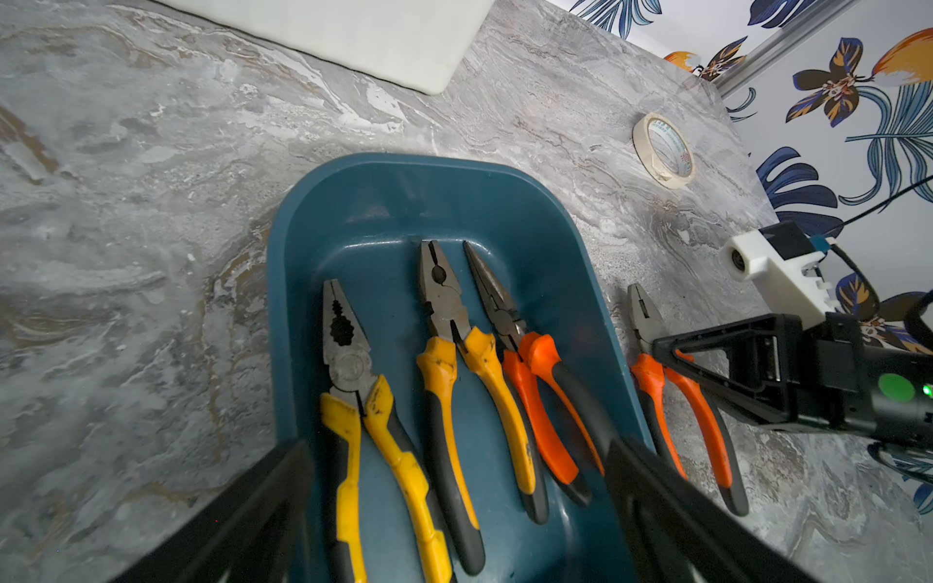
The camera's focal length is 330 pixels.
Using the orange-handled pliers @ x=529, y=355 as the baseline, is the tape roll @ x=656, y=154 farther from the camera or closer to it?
Farther
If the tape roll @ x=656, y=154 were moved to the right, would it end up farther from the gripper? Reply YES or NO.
YES
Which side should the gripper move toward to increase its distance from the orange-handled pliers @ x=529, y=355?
Left
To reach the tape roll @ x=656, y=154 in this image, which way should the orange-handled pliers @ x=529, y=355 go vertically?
Up
